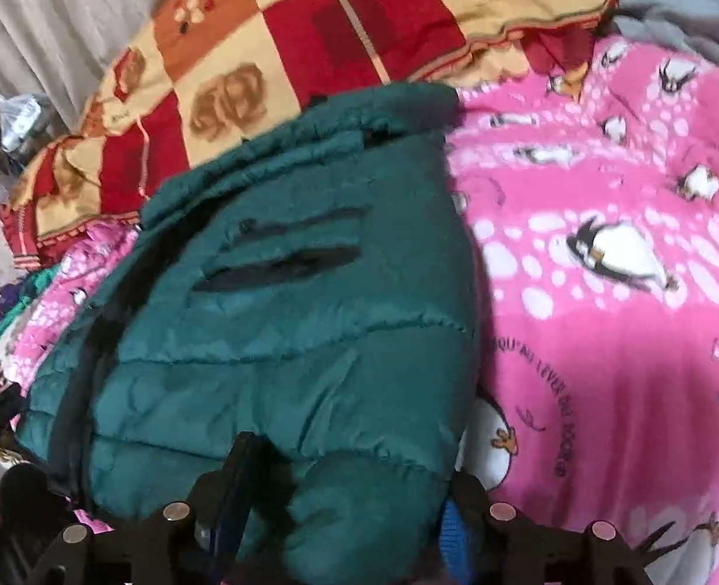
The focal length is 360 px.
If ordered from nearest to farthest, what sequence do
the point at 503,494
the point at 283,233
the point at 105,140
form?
the point at 503,494, the point at 283,233, the point at 105,140

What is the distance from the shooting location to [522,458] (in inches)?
3.92

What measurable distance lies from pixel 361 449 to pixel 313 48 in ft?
1.957

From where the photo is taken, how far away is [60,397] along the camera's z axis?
20.9 centimetres

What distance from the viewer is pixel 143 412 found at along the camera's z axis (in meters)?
0.153

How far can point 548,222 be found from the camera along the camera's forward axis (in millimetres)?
162

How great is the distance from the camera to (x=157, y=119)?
26.02 inches

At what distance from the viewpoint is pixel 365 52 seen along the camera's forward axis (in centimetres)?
45.6

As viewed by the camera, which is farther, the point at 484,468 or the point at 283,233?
the point at 283,233

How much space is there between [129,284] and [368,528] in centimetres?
27.9

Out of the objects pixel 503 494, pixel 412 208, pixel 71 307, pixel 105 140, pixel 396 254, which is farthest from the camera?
pixel 105 140

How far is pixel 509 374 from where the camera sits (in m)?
0.119

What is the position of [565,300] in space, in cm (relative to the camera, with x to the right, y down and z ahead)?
(8.3, 0.0, 12.8)

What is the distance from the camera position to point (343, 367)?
0.115 meters

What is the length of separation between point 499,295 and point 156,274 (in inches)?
9.58

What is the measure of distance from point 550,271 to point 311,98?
490 mm

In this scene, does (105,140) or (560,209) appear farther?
(105,140)

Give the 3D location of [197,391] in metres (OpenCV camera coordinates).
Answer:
(-0.072, 0.042, 0.144)

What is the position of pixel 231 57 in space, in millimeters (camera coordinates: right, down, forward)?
(-224, -456, 545)

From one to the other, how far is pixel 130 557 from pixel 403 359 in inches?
3.64

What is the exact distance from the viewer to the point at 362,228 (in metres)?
0.182

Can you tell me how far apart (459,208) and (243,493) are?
181 mm

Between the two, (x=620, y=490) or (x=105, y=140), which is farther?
(x=105, y=140)
